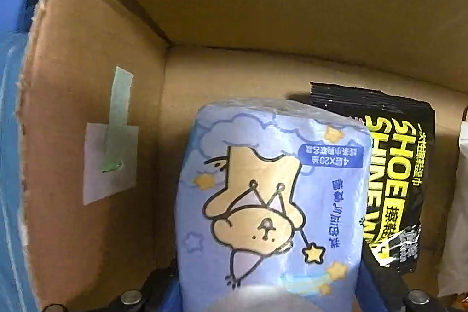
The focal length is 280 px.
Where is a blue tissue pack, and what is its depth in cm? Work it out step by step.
Pixel: (274, 180)
Endpoints: (175, 215), (362, 234)
Span in the image = √((362 - 175)² + (234 - 215)²) = 188 px
Actual span ≈ 6.3 cm
Depth = focal length · actual span / span in the image = 280 · 6.3 / 188 = 9.4 cm
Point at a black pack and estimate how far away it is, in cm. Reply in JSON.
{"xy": [399, 124], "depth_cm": 13.7}
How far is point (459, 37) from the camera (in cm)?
9.1
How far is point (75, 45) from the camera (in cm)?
6.5
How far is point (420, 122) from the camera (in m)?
0.14
